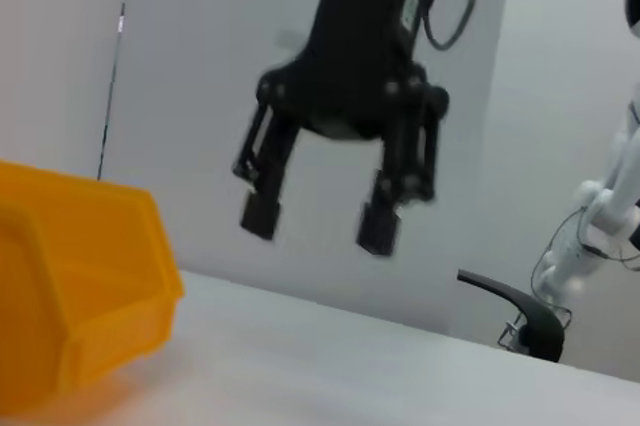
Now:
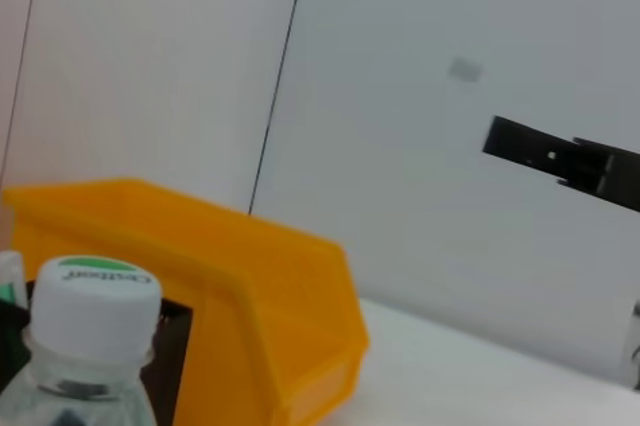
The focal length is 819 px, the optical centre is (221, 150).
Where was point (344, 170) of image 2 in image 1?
[184, 154]
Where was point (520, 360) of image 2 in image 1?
[355, 322]
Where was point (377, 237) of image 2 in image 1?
[220, 219]
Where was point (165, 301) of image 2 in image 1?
out of view
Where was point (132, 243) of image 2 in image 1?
out of view
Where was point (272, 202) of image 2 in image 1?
hidden
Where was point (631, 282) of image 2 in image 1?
[453, 240]
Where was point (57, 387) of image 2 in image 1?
out of view
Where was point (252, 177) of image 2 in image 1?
[95, 168]
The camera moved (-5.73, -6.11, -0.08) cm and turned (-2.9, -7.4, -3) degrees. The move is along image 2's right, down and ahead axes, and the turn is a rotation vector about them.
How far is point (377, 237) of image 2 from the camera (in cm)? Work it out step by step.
Same point in image 1: (220, 219)
Lens distortion: small
Corrected for the turn = (220, 219) rotated by (2.9, 7.4, 3) degrees = (324, 180)
Parallax in y = 180 - 237 = -57 px
Pixels from centre = 180 - 150 = 30 px
Depth = (focal length × move down - pixels from centre × move ahead) / parallax = (819 × (-6.11) - 30 × (-0.08)) / (-57) = (-5004.09 - (-2.4)) / (-57) = -5001.69 / (-57) = 87.7 cm
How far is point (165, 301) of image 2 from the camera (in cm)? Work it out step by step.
Same point in image 1: out of view, so can't triangulate
Depth by eye ≈ 40.5 cm
